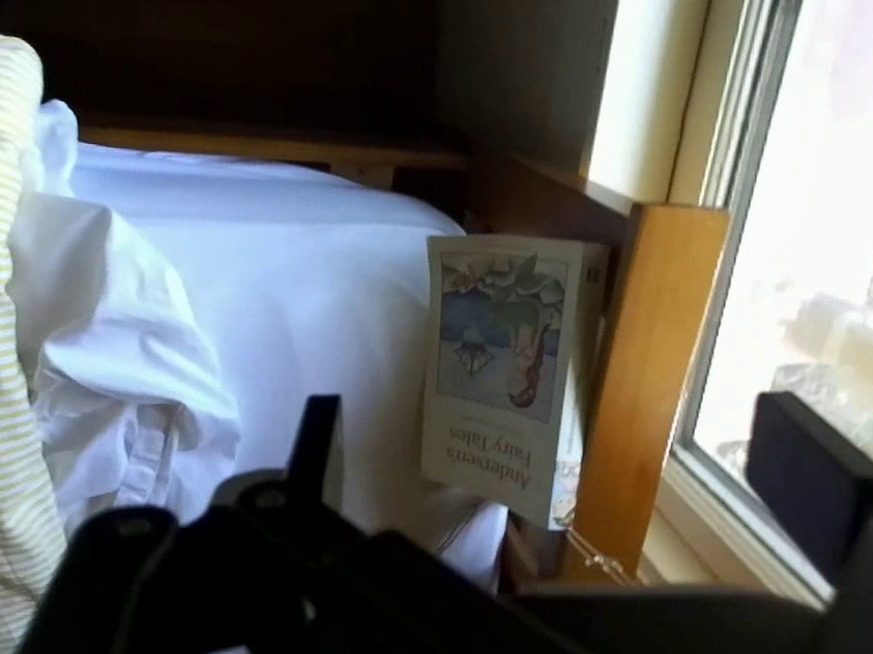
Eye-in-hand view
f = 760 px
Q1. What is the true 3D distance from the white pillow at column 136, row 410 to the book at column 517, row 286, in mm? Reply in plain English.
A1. Straight-line distance, the white pillow at column 136, row 410 to the book at column 517, row 286: 279 mm.

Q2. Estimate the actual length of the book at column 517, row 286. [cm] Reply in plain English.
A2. At its longest, the book at column 517, row 286 measures roughly 19.3 cm.

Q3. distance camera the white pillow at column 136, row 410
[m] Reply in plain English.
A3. The camera sees the white pillow at column 136, row 410 at a depth of 0.526 m.

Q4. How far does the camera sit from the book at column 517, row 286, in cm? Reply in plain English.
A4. The book at column 517, row 286 has a depth from the camera of 53.2 cm.

